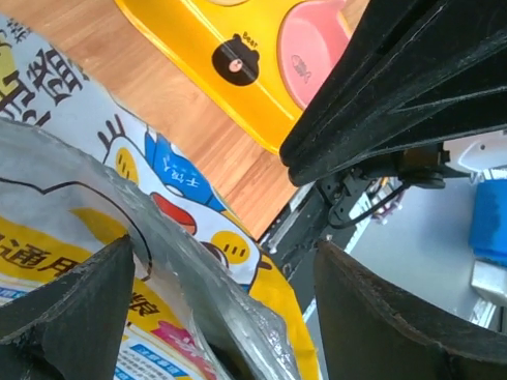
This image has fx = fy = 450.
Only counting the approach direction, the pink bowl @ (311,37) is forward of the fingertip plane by 0.40 m.
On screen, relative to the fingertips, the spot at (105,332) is lower.
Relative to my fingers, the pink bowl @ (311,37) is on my right.
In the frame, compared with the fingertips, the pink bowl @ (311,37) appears higher.
